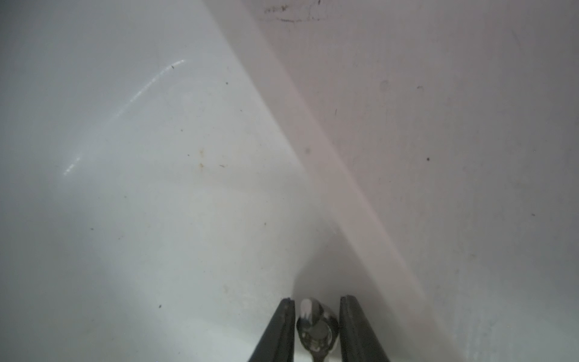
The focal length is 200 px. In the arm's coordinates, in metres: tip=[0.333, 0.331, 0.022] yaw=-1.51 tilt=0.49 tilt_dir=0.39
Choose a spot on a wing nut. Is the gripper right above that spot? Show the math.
Wing nut: pixel (316, 327)
Spot straight below the gripper: (305, 302)
Offset right in the image ≈ 0.006 m
Offset up in the image ≈ -0.004 m
Image right, in the arm's axes = (cos(yaw), sin(yaw)) = (cos(-1.51), sin(-1.51)) = (0.061, -0.998)
Image up, in the arm's axes = (-sin(yaw), cos(yaw)) = (0.998, 0.061)
Move = offset right · image right + offset up · image up = 0.006 · (0.061, -0.998) + (-0.004) · (0.998, 0.061) = (-0.004, -0.006) m
New position = tip + move = (0.333, 0.331) + (-0.004, -0.006) = (0.329, 0.325) m
Length of the move = √((-0.004)² + (-0.006)²) = 0.007 m
Lined up (within 0.02 m)? 0.007 < 0.02, so yes
